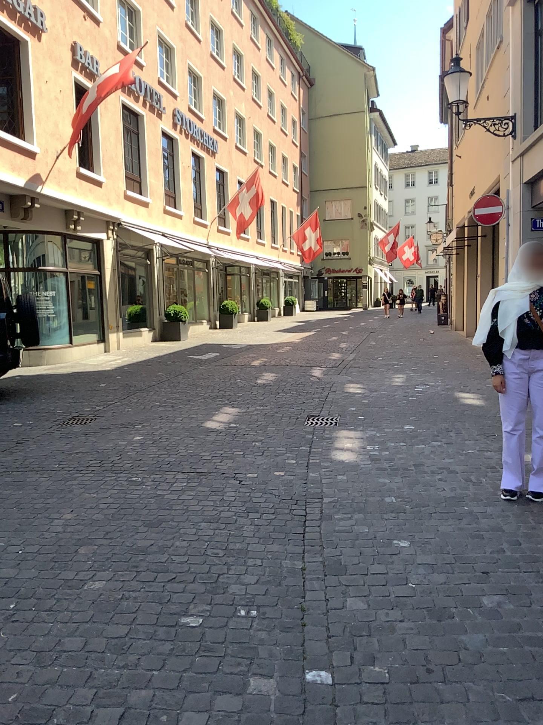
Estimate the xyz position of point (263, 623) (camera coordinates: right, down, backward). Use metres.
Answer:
(-0.04, 1.10, -2.54)

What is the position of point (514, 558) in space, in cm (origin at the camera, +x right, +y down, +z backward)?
(124, 101, -308)

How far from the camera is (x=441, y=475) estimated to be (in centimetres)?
446

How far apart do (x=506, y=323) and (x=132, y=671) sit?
2911mm

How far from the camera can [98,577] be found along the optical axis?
293 cm

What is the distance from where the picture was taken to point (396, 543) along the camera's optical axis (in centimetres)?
332

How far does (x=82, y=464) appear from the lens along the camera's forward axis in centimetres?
497

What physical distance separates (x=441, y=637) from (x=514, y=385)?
1908 mm

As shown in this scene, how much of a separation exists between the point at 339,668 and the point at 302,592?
602 millimetres

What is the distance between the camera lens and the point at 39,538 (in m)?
3.44

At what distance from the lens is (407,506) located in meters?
3.87

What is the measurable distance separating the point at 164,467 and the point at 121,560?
1.75m

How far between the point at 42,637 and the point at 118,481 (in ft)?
6.92

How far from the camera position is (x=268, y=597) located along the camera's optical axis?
2748mm

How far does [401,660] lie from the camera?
2.25 m

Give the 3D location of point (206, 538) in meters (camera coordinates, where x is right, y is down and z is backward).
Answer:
(-0.38, 1.01, -3.43)

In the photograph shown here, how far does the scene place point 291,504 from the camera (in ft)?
13.1
